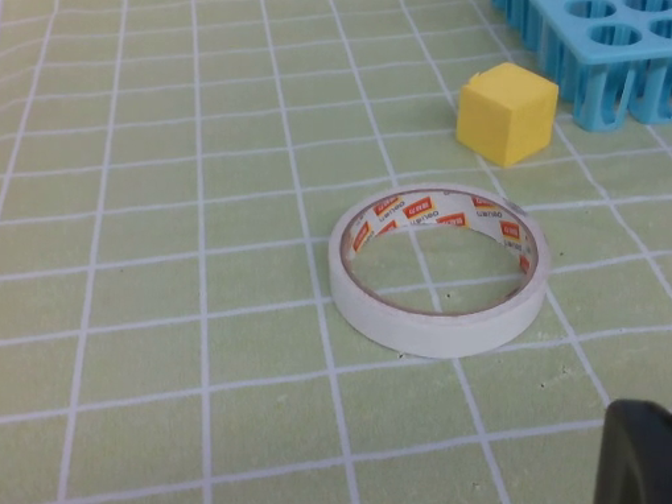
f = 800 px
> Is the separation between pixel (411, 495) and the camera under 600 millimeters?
yes
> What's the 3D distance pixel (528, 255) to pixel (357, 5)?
roughly 300 millimeters
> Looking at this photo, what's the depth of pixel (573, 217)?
roughly 379 millimeters
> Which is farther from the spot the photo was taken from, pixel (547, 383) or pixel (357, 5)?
pixel (357, 5)
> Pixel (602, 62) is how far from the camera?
roughly 395 millimeters
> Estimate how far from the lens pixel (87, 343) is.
roughly 327 millimeters
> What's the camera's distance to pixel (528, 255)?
roughly 343 millimeters
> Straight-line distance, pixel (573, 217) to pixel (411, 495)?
roughly 172 millimeters
